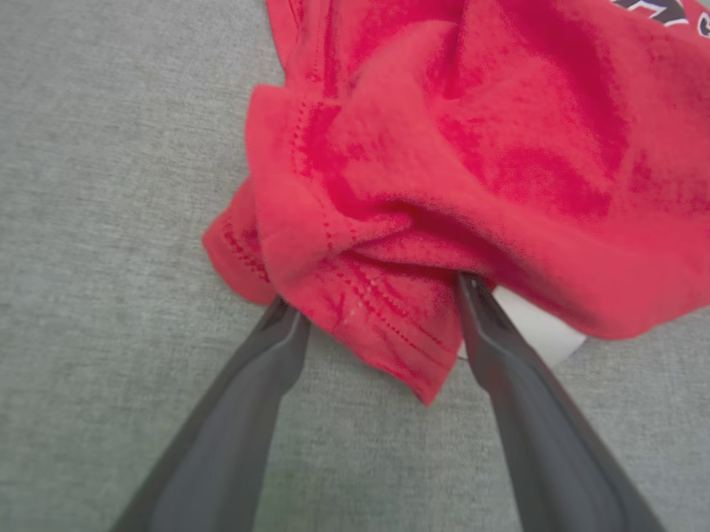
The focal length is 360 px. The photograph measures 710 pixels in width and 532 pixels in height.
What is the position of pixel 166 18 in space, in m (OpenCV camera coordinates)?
(-0.081, -0.107, 0.157)

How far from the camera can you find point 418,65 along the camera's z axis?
123mm

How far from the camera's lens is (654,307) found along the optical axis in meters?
0.103

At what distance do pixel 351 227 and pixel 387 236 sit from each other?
12 mm

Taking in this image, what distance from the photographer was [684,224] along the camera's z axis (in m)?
0.125

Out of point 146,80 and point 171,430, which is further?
point 146,80

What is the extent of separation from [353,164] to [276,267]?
0.103ft

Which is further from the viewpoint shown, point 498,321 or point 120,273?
point 120,273

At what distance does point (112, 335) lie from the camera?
10.7 cm

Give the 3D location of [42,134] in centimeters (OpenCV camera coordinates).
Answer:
(-10.5, -4.4, 12.7)

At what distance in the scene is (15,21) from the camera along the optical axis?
147 mm

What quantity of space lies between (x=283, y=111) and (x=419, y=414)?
94 mm

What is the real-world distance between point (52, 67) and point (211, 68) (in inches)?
2.25

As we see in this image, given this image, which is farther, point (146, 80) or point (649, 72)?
point (146, 80)

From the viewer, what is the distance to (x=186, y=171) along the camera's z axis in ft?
0.416

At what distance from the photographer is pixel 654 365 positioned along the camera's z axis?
121 mm

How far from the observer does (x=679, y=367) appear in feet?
0.400

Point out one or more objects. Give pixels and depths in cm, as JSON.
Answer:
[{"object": "white tag", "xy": [538, 324], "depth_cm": 9.5}]
